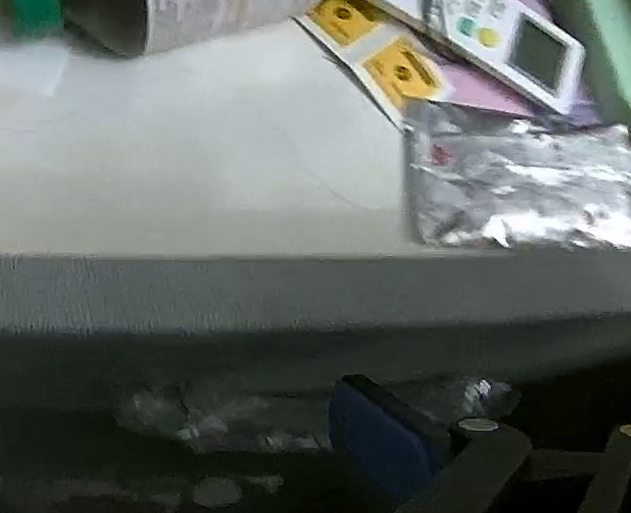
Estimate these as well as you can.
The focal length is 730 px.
[request] Could you estimate how far the spot at (595, 228) is from the camera in inches? No need to be exact. Write numbers in words.
[reply] Twelve inches
[request] Is the spot at (94, 18) further back in the scene than the spot at (498, 219)? Write 1 for yes and 0 for no.
[reply] 0
[request] What distance separates the spot at (411, 149) from the camera in inches? No need to be exact. Write numbers in words.
[reply] Twelve inches
[request] Answer this for the image: the spot at (487, 134) closer to the camera than the spot at (103, 108)? Write 1 for yes and 0 for no.
[reply] 0
[request] Taking depth into account, what's the distance between the spot at (498, 219) and the spot at (411, 149) in inches? No need to be exact. Write numbers in words.
[reply] Two inches
[request] How much distance separates the camera from the spot at (518, 127) in inches? No need to be exact. Write numbers in words.
[reply] Thirteen inches
